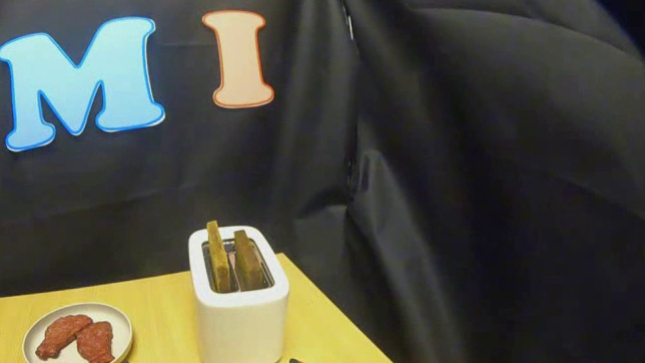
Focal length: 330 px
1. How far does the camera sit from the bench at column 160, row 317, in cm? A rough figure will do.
45cm.
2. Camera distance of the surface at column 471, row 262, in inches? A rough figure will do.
28in.
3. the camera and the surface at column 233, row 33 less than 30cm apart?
No.
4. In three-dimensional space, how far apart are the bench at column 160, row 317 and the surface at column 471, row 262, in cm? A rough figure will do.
71cm.
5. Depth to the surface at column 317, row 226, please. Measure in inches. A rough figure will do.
35in.
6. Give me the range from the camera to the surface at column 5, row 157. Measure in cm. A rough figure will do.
41cm.
